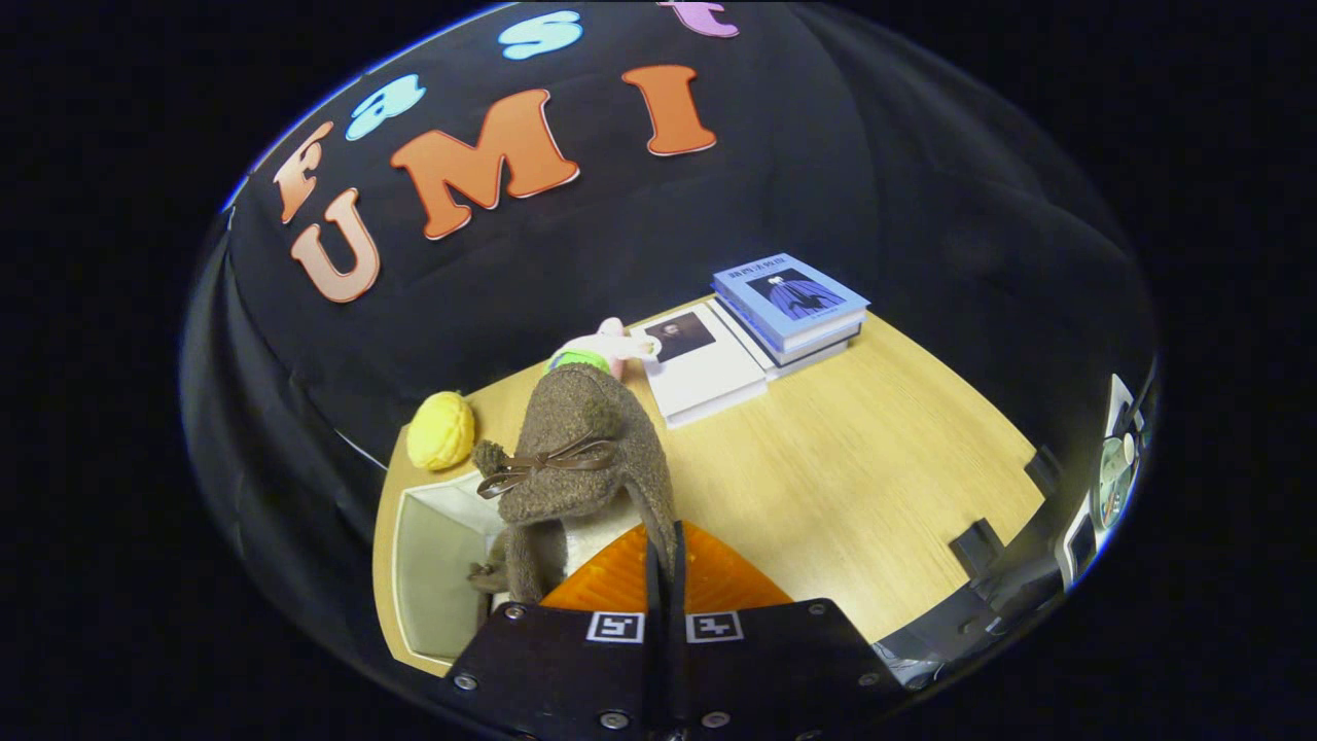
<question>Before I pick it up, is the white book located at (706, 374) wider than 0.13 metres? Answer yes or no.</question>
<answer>Yes</answer>
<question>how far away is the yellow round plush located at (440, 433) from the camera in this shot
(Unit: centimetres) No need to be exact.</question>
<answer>I'd say 49 centimetres.</answer>
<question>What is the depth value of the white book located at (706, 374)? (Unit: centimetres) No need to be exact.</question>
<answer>Maybe 50 centimetres.</answer>
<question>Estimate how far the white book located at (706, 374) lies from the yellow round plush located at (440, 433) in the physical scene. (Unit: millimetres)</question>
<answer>Approximately 468 millimetres.</answer>
